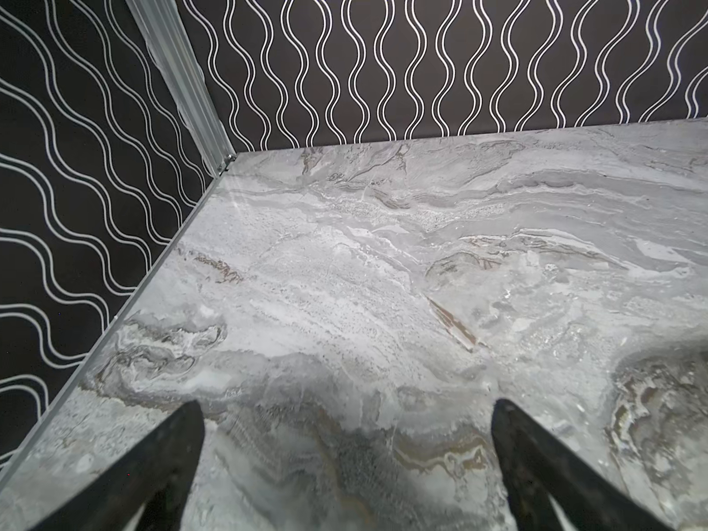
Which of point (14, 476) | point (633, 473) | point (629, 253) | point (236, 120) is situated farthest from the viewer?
point (236, 120)

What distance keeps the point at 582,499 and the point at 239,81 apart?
541 millimetres

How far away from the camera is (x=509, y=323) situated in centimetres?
22.5

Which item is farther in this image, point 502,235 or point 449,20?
point 449,20

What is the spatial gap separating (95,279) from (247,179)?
207 millimetres

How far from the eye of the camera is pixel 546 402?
0.616ft

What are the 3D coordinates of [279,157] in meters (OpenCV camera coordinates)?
(-0.114, -0.155, 0.447)

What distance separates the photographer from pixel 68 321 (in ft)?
0.966

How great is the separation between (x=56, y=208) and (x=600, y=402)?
18.29 inches

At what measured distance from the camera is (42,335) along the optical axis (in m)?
0.273

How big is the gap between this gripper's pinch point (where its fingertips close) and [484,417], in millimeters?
129

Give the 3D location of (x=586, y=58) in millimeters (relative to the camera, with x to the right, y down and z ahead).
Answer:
(304, -254, 381)

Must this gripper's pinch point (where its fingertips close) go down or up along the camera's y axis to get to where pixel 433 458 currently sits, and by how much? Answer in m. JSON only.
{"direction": "down", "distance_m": 0.057}

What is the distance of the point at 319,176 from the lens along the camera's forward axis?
396mm

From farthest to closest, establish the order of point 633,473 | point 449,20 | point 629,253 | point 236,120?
1. point 236,120
2. point 449,20
3. point 629,253
4. point 633,473

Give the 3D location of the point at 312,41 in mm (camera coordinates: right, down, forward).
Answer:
(-58, -292, 402)

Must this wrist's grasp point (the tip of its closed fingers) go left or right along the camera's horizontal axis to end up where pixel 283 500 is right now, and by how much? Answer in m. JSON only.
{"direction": "left", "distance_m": 0.038}

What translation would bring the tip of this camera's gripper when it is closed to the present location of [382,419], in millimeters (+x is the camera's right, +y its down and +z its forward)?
(20, 44, 97)

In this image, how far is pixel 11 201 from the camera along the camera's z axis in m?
0.248

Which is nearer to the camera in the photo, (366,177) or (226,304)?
(226,304)

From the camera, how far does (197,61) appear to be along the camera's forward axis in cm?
43.2

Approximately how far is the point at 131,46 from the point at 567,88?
1.900 ft

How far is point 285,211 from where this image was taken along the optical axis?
35.4cm

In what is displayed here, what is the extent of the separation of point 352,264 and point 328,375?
4.05 inches

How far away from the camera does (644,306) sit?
22.0 cm

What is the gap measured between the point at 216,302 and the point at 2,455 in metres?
0.198
